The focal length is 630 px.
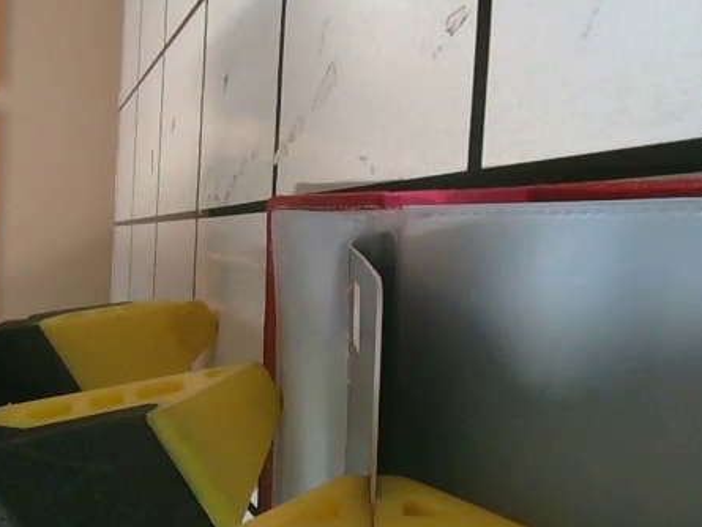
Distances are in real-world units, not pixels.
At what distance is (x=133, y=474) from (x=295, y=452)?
4.0 cm

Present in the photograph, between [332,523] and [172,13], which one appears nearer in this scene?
[332,523]

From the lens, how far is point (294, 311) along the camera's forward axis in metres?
0.146

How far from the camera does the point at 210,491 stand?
0.132 meters

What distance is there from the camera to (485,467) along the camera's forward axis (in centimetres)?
9.2

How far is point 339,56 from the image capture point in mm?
158

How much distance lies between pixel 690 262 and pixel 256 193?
16.3 cm

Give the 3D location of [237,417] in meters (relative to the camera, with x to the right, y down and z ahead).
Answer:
(-0.027, 0.036, 0.145)

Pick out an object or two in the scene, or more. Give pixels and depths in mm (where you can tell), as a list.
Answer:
- card (362, 355)
- wallet (565, 371): 80 mm

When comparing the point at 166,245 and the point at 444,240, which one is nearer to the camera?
the point at 444,240

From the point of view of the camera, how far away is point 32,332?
0.743 feet

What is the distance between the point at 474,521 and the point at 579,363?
0.077ft

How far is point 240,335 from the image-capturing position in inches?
8.71

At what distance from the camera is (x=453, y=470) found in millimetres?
98

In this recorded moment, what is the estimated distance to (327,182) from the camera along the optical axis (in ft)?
0.532

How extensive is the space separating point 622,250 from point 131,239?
442mm

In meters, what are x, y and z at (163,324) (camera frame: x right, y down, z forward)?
(-0.073, 0.024, 0.241)

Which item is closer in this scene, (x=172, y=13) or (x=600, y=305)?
(x=600, y=305)
